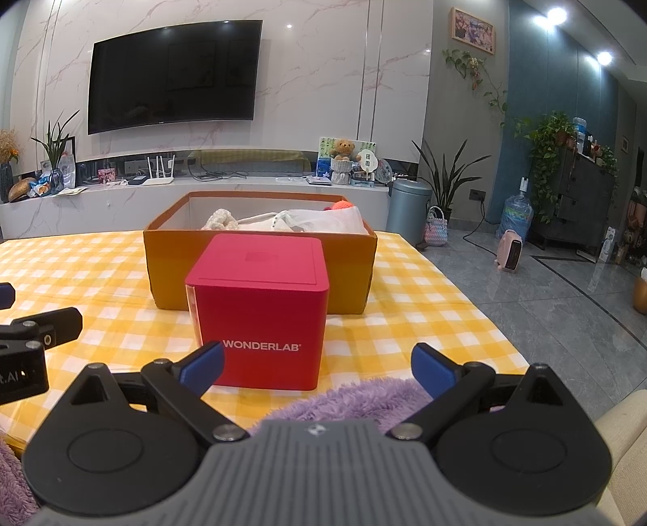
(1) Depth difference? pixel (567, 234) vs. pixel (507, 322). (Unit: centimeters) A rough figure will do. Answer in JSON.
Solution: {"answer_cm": 102}
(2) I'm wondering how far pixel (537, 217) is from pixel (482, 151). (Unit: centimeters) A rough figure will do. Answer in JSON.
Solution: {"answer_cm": 83}
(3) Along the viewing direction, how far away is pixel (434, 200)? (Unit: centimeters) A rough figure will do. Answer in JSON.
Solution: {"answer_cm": 208}
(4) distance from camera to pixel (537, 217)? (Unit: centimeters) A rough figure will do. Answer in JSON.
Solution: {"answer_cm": 223}
